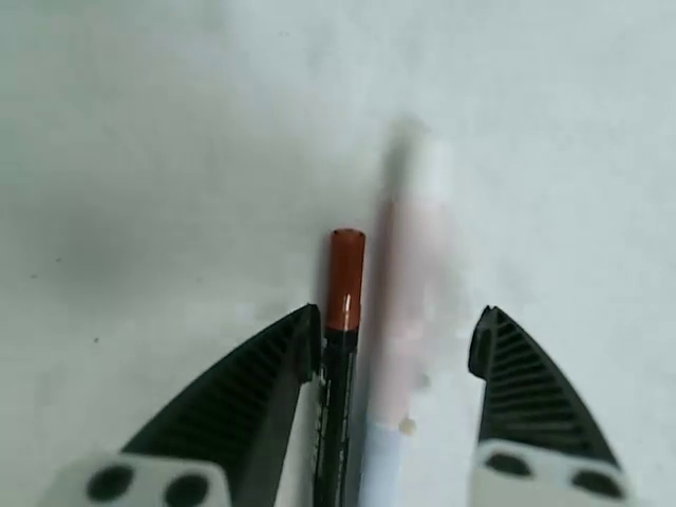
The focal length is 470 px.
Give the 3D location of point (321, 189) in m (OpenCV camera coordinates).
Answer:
(-0.007, -0.018, 0.130)

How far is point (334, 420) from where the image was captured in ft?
0.47

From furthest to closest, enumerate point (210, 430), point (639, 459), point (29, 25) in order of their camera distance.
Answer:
point (639, 459) → point (29, 25) → point (210, 430)

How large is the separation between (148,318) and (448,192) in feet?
0.31

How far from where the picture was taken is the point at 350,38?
0.12m

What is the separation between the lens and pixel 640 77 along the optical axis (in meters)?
0.12

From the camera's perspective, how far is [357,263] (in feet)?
0.43

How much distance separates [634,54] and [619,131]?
0.063ft

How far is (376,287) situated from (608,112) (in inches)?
3.05

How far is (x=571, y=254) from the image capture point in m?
0.14

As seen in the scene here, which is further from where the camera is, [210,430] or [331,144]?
[331,144]

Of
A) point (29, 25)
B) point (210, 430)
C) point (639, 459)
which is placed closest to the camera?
point (210, 430)

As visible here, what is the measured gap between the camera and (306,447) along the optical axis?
6.14 inches

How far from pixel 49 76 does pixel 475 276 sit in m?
0.13

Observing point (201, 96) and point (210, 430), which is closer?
point (210, 430)

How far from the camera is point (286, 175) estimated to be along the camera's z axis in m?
0.13

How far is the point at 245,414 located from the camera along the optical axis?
0.09m

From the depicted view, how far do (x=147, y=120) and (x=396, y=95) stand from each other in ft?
0.21

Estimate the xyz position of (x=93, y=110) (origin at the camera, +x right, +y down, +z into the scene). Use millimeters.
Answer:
(-66, -37, 125)

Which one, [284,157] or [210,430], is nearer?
[210,430]

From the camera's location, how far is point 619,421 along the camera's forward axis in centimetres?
15.3

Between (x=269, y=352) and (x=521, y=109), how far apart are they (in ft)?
0.29

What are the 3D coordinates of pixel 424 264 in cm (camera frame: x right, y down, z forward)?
(2.2, 0.3, 13.7)
